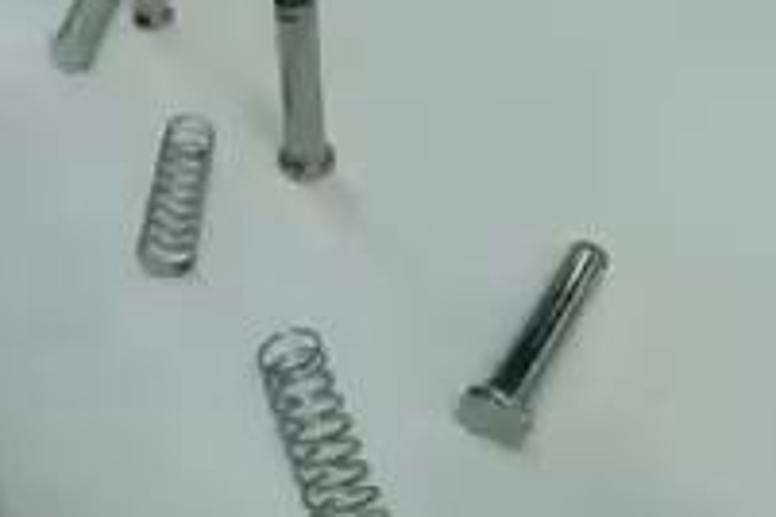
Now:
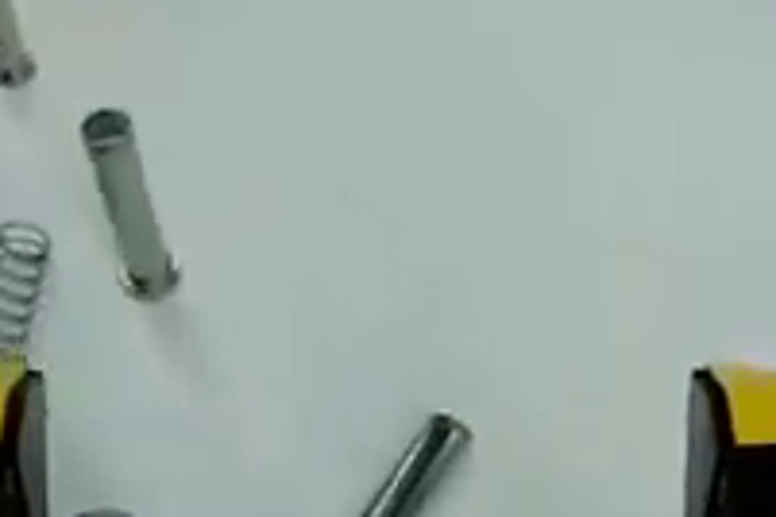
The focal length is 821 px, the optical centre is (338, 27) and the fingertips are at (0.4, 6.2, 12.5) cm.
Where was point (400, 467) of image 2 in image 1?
[556, 280]
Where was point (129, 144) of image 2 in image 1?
[311, 20]
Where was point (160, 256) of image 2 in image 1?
[319, 141]
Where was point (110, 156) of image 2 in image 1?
[295, 27]
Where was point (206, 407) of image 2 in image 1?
[373, 252]
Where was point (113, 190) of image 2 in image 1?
[291, 68]
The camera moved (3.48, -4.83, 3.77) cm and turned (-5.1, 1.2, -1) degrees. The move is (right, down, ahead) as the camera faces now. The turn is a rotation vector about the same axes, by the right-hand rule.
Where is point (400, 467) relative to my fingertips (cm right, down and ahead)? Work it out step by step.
Match in image 1: (556, 280)
Lens distortion: too large to triangulate
Depth ~ 15.9 cm
Right of the camera ~ 1.3 cm
Down from the camera ~ 9.5 cm
From the fingertips = (right, down, depth) - fingertips = (1.3, 9.5, 15.9) - (0.4, 6.2, 12.5) = (0.9, 3.3, 3.4) cm
Between the fingers? no
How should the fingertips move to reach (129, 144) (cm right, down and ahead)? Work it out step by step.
Match in image 1: (311, 20)
Lens distortion: small
Without the rotation = (311, 20) rotated by (5.1, -1.2, 1) degrees = (294, -54)
Parallax in y = -54 - 144 = -198 px
Pixels from centre = -54 - 27 = -81 px
Depth = (focal length * move down - pixels from centre * move ahead) / parallax = (821 * (-4.83) - (-81) * 3.77) / (-198) = (-3965.43 - (-305.37)) / (-198) = -3660.06 / (-198) = 18.5 cm
Right of the camera ~ -4.9 cm
Down from the camera ~ 2.7 cm
From the fingertips = (right, down, depth) - fingertips = (-4.9, 2.7, 18.5) - (0.4, 6.2, 12.5) = (-5.3, -3.5, 6.0) cm
Between the fingers? no
